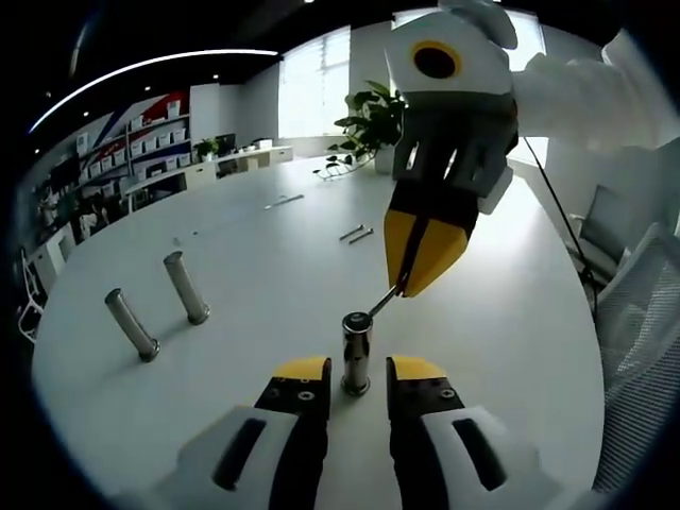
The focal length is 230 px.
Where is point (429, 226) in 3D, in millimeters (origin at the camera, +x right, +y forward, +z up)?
(41, 118, 18)

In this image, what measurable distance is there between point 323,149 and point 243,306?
11.545 ft

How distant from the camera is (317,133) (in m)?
3.22

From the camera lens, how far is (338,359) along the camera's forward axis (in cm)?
14.8

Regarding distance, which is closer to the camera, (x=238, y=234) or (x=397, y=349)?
(x=397, y=349)

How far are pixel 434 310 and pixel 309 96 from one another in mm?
4037

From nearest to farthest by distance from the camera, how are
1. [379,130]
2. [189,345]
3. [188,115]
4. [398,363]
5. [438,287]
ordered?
1. [398,363]
2. [189,345]
3. [438,287]
4. [379,130]
5. [188,115]

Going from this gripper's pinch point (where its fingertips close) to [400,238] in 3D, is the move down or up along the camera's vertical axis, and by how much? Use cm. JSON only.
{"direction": "up", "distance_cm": 7.1}

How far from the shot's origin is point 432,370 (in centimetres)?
8.8

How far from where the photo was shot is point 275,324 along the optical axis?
173mm

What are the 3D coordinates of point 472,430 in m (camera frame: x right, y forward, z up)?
(0.036, 0.046, -0.052)

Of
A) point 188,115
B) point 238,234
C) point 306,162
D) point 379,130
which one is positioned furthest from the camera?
point 188,115

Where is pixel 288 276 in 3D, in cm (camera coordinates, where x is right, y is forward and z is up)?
(-7.0, 23.0, -1.8)

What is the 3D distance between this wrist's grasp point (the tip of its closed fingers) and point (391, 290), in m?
0.05

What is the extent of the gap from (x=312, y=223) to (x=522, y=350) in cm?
32.7

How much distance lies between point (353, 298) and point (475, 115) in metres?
0.18

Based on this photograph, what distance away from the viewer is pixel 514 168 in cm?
171.0

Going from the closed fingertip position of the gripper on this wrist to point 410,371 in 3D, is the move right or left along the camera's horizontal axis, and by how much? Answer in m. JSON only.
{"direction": "right", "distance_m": 0.021}

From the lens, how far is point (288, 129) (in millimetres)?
3590

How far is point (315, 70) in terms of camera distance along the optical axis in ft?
8.84

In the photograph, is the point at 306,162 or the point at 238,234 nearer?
the point at 238,234

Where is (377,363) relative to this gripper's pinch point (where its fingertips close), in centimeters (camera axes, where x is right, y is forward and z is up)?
(1.3, 3.0, -1.4)

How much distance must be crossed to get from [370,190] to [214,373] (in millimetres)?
505

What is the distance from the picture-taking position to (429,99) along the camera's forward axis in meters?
0.11

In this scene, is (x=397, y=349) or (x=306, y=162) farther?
(x=306, y=162)

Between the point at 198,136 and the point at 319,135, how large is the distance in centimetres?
315.2

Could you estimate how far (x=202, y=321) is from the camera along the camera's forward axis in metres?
0.17
